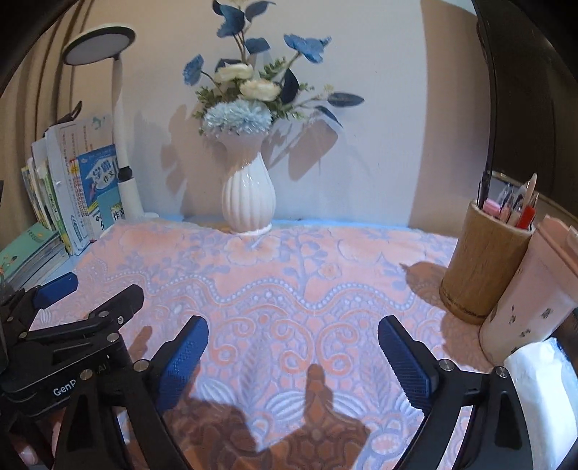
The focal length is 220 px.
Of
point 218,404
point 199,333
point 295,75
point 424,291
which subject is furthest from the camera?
point 295,75

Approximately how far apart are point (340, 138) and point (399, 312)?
0.300m

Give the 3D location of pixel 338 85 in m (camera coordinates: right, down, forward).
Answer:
(0.080, -0.291, 0.291)

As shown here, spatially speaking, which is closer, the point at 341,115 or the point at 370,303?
the point at 370,303

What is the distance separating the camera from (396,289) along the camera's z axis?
23.9cm

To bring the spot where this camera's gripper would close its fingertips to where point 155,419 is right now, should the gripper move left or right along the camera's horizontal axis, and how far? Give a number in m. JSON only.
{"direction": "left", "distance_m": 0.037}

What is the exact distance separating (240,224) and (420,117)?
0.373m

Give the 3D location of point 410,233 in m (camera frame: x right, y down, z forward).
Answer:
(0.207, -0.040, 0.349)

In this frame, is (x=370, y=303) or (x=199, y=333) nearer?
(x=199, y=333)

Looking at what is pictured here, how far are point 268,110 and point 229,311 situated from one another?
25.9 centimetres

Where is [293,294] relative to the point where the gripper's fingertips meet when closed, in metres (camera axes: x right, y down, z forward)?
(0.001, 0.004, 0.110)

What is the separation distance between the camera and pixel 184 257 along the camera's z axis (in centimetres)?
29.9

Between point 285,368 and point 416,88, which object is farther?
point 416,88

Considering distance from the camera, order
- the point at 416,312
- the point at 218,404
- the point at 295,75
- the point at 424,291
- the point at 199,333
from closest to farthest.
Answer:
the point at 199,333 → the point at 218,404 → the point at 416,312 → the point at 424,291 → the point at 295,75

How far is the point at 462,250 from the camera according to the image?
187mm

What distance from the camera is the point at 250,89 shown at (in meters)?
0.227

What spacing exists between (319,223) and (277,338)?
0.865 ft

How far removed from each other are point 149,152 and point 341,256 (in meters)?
0.471

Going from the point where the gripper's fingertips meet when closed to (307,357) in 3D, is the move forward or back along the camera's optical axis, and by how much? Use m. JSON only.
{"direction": "forward", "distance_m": 0.043}

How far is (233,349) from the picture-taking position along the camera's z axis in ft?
0.582

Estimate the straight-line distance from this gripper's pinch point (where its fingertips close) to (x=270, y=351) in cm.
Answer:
6.8

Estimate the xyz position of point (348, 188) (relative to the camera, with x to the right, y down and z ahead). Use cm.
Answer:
(10.5, -12.7, 39.3)

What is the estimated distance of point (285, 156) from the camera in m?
0.379

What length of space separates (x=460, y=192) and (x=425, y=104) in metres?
0.193

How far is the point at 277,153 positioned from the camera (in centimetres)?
37.7

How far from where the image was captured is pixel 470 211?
17.2 centimetres

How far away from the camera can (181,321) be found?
0.201 m
